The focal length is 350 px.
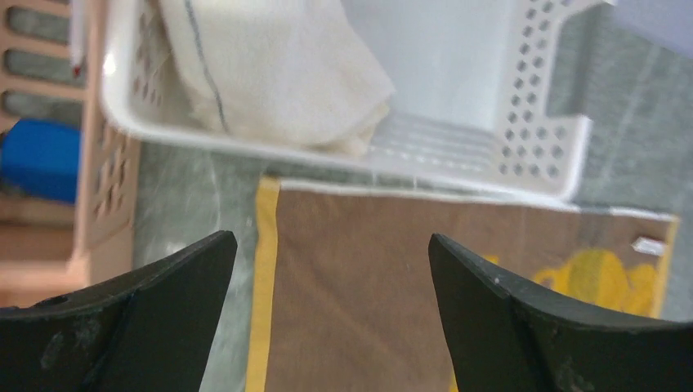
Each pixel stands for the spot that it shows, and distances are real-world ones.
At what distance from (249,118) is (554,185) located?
216 mm

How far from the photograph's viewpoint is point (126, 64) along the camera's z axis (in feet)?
0.513

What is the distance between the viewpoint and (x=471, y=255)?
0.114 meters

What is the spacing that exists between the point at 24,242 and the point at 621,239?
54.6 centimetres

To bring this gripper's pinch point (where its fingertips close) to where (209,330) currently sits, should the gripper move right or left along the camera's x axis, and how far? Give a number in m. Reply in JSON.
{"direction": "left", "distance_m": 0.041}

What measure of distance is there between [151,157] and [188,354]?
0.558ft

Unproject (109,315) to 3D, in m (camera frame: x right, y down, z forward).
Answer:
(-0.048, 0.024, 0.071)

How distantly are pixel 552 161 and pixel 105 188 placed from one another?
0.289 m

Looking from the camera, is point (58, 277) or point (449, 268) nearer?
point (449, 268)

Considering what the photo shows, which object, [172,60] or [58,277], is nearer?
[172,60]

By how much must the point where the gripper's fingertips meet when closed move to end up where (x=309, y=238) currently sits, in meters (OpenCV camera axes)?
(-0.022, 0.014, 0.128)

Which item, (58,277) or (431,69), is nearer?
(58,277)

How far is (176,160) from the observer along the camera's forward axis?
240 mm

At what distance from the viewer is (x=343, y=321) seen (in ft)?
0.968

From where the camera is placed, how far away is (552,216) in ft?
1.184

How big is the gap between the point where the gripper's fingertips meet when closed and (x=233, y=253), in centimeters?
4.2

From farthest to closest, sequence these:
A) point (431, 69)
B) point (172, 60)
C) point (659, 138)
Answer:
1. point (659, 138)
2. point (431, 69)
3. point (172, 60)

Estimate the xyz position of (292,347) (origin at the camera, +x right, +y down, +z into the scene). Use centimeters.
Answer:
(-4.3, 12.0, 28.3)

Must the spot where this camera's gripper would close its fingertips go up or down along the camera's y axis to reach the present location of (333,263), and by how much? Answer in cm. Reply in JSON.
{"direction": "down", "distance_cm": 3.5}

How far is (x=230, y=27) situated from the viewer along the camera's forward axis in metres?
0.165

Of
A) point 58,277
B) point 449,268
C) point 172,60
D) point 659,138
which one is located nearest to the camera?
point 449,268

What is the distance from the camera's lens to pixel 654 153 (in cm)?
40.3

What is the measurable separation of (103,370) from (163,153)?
194 millimetres

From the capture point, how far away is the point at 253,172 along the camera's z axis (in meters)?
0.258

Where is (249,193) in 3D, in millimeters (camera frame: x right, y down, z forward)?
(-70, -3, 259)

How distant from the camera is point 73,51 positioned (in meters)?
0.207

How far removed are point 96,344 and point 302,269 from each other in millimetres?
213
